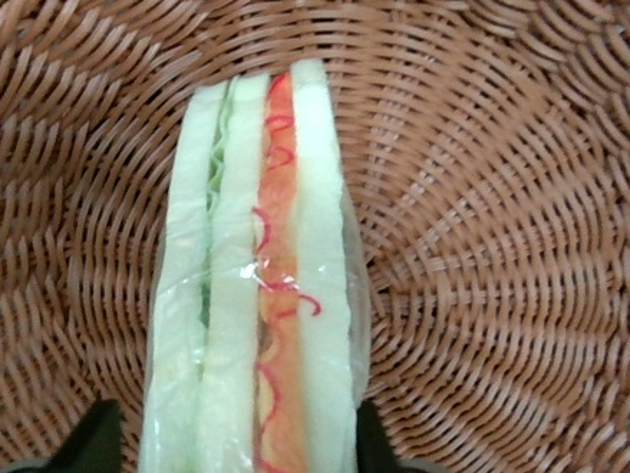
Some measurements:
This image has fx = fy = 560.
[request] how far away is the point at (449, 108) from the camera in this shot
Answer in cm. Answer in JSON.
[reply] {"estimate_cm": 20.4}
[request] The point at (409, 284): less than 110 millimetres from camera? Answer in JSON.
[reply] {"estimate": false}
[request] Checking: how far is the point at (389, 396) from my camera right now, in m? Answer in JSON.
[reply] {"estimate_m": 0.226}
